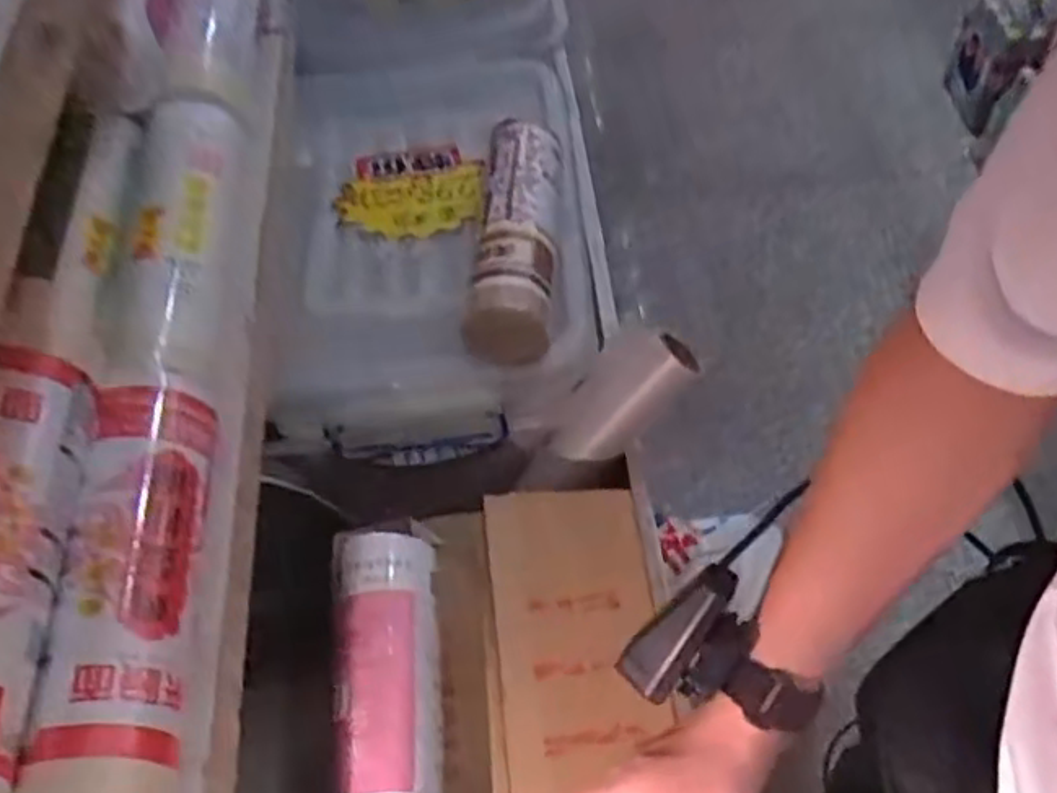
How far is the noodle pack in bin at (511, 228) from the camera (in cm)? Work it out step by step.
Opposite edges: (538, 124), (500, 367)
True size ≈ 20.8 cm
Apparent size = sqrt((538 - 500)^2 + (367 - 124)^2) = 246 px
Focal length ≈ 910 px
Distance from the camera = focal length * true size / apparent size = 910 * 20.8 / 246 = 76.9 cm
